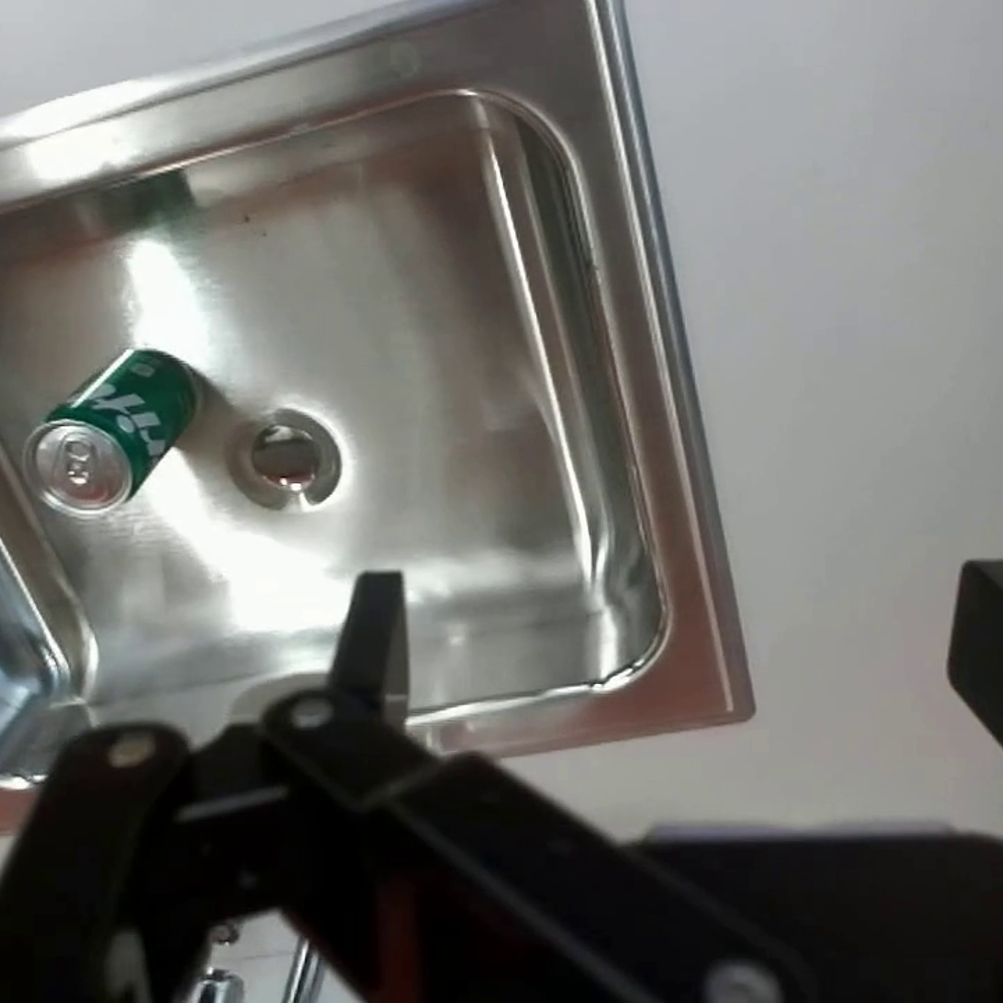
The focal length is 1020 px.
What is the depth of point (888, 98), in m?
0.397
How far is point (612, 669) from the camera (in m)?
0.540
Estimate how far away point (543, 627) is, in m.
0.594
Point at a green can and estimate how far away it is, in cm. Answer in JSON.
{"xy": [105, 436], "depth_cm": 49.6}
